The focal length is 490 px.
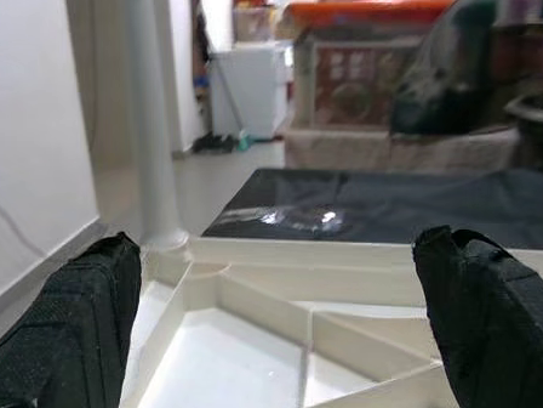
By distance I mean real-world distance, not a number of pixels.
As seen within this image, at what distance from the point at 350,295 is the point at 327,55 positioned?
0.806m

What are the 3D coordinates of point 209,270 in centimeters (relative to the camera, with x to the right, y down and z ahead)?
(-5.7, 6.1, 45.5)

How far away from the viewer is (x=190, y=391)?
34.1 cm

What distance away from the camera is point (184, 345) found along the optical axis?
1.269 ft

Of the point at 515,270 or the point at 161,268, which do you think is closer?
the point at 515,270

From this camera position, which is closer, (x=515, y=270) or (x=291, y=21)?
(x=515, y=270)

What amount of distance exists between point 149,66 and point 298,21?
0.778 metres

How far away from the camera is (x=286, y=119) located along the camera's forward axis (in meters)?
1.244

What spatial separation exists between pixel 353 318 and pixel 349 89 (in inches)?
33.18

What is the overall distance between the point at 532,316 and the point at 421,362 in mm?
273

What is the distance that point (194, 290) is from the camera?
1.406 feet

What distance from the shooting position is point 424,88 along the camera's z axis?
111.2 cm

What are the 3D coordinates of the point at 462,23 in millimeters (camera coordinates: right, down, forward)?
(408, -387, 1091)

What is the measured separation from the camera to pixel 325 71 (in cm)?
113.6

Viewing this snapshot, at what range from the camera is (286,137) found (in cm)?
116.1

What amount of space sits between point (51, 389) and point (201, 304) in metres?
0.375

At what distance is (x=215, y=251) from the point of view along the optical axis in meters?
0.481

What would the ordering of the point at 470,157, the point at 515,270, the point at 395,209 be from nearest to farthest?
the point at 515,270, the point at 395,209, the point at 470,157

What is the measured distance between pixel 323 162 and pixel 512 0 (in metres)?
0.534

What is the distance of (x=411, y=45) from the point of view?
3.584ft

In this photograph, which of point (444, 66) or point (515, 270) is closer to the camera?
point (515, 270)

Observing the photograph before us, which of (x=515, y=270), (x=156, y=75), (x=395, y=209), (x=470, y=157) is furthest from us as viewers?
(x=470, y=157)

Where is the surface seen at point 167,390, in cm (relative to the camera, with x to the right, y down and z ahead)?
(-7.2, 12.9, 34.2)
